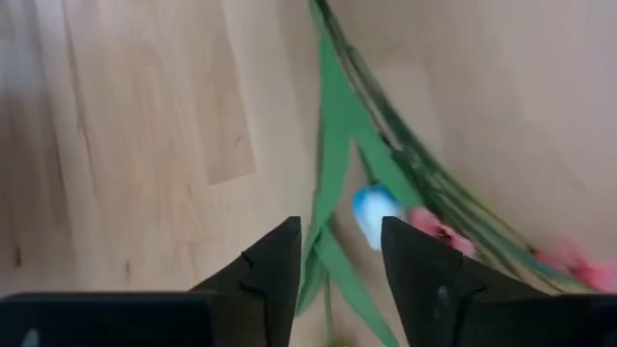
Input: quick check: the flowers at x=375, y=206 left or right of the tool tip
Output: right
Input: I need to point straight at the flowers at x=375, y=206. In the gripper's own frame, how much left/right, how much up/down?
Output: Shift 3.5 cm right and 4.1 cm down.
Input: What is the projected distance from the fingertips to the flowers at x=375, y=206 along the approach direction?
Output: 9.9 cm in the pointing direction.
